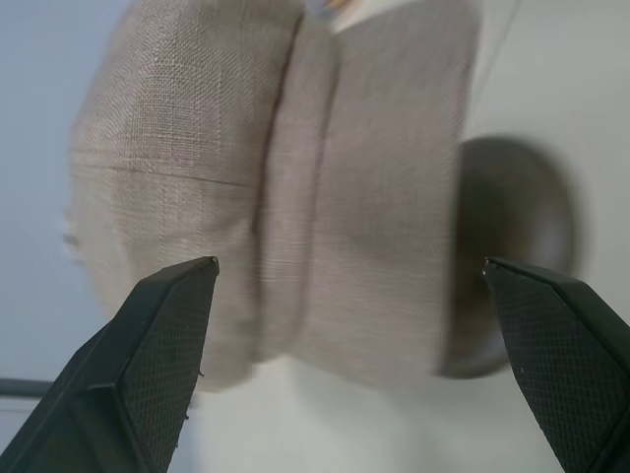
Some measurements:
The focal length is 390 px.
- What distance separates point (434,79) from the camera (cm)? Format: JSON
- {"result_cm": 14.0}
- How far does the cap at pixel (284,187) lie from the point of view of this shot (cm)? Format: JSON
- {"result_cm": 15.3}
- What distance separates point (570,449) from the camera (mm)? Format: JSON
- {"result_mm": 70}
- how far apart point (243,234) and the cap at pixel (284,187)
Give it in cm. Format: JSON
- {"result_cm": 2.4}
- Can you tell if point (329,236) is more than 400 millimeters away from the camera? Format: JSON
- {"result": false}
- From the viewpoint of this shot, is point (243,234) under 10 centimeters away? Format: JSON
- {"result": false}
